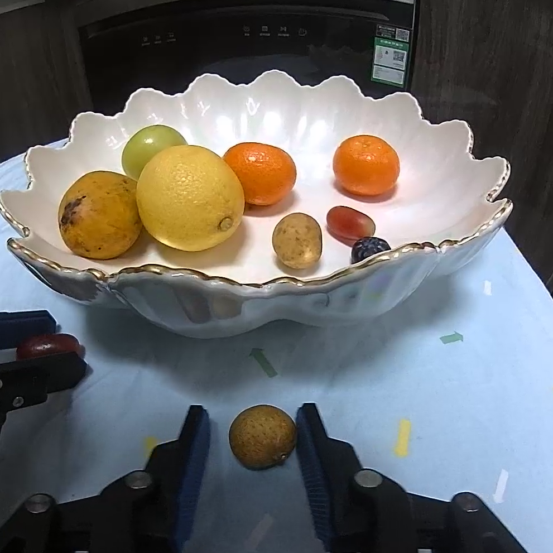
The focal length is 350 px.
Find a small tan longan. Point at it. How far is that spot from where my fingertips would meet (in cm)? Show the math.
Where the fingertips would meet: pixel (254, 418), depth ≈ 12.9 cm
Small tan longan: pixel (262, 437), depth ≈ 10.7 cm
Forward = object depth - fingertip depth = 10.7 - 12.9 = -2.2 cm
Right of the fingertips ≈ 0.2 cm
Down from the fingertips ≈ 0.0 cm
Distance = √(forward² + right² + down²) = √((-2.2)² + 0.2² + 0.0²) = 2.2 cm
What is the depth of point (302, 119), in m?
0.256
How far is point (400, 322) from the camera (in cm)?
15.2
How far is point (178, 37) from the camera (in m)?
0.395
